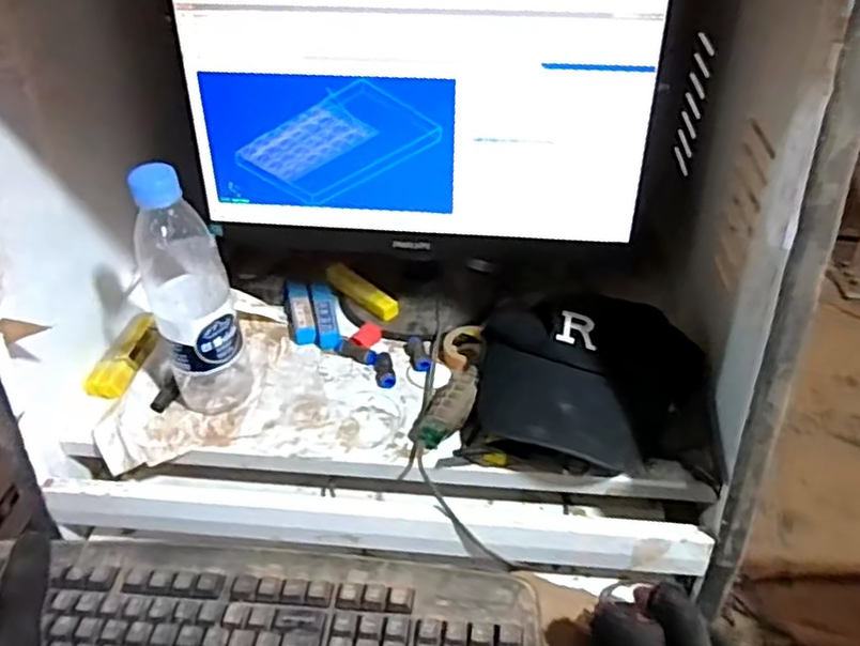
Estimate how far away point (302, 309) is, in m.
0.73
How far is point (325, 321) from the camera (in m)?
0.73
